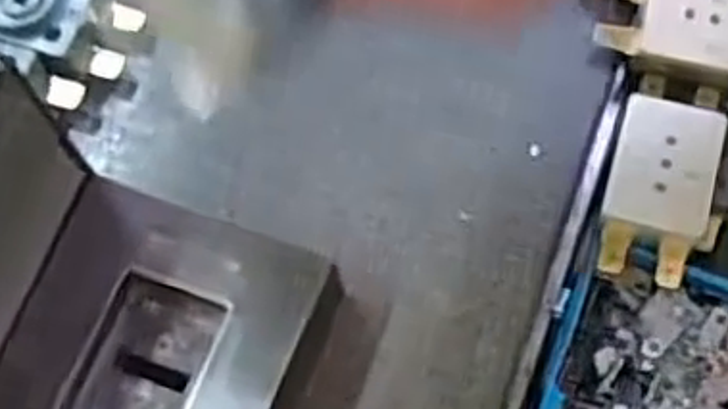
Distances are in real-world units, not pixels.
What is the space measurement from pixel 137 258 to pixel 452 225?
0.08 metres

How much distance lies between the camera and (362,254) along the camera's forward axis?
310 mm

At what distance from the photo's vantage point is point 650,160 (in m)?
0.31

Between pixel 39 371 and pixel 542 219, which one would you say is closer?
pixel 39 371

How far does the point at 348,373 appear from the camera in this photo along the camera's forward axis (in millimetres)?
300

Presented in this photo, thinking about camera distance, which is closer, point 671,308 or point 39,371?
point 39,371

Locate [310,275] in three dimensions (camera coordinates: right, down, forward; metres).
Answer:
(-0.013, 0.018, 0.287)

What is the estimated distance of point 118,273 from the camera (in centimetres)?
28.7

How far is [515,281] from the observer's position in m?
0.31

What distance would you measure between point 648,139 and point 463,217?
54 millimetres

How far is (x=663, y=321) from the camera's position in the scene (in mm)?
312

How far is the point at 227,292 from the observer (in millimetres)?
284

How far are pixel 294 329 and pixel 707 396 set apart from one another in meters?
0.11

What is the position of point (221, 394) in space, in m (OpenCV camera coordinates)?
(-0.033, 0.045, 0.274)

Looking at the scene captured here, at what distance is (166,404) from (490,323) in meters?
0.09

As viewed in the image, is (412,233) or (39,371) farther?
(412,233)

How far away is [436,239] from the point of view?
1.016ft

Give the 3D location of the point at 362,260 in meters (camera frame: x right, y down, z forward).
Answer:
(0.000, 0.015, 0.310)

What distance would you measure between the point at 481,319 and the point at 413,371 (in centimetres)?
2.3

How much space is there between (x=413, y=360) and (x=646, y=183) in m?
0.08

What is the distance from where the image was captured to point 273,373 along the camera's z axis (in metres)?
0.28
